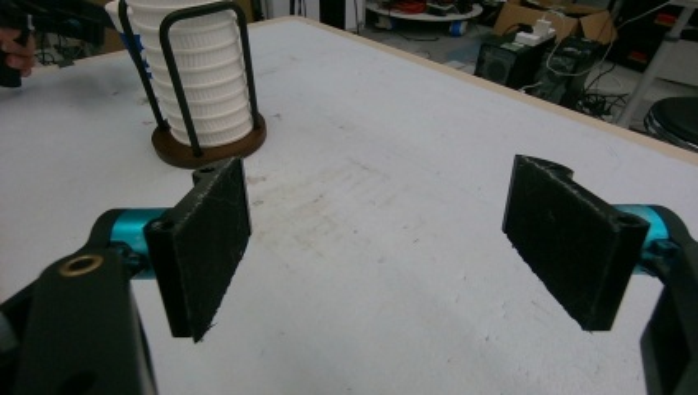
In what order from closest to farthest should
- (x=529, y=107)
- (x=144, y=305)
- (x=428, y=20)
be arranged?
(x=144, y=305)
(x=529, y=107)
(x=428, y=20)

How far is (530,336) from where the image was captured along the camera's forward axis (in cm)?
20.1

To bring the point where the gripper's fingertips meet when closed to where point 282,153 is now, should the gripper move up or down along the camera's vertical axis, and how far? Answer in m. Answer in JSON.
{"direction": "up", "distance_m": 0.049}

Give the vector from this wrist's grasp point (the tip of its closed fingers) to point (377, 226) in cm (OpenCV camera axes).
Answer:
(1.3, 1.3, 15.3)

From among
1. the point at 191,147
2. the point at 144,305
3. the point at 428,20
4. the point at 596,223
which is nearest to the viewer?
the point at 596,223

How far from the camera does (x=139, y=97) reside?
41.7 cm

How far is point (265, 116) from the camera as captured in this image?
1.276 feet

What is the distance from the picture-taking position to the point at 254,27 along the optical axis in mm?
641

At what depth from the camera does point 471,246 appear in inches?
9.94

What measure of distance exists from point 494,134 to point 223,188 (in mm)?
339

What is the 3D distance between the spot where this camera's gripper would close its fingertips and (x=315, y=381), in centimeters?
11.3

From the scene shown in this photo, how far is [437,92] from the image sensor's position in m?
0.445

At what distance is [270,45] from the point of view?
1.858 feet

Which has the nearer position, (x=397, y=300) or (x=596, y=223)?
(x=596, y=223)

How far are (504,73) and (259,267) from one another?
1.586 m

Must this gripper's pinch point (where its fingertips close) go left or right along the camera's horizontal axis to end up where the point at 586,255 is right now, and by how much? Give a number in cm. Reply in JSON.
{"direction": "right", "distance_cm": 4.3}

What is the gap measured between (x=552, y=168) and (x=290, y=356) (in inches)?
6.21

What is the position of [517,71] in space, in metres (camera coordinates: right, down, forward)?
(0.733, -0.545, 1.536)

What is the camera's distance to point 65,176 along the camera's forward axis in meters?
0.303

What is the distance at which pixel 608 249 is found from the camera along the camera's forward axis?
7.1 centimetres

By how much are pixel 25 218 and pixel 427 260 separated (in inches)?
11.71

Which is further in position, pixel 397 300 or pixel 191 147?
pixel 191 147

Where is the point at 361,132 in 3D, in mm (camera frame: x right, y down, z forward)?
(13, -67, 367)

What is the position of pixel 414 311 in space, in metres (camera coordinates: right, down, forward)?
(0.039, 0.068, 0.212)

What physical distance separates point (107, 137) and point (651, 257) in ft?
1.368

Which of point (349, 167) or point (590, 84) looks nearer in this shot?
point (349, 167)

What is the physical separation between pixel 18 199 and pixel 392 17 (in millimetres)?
3002
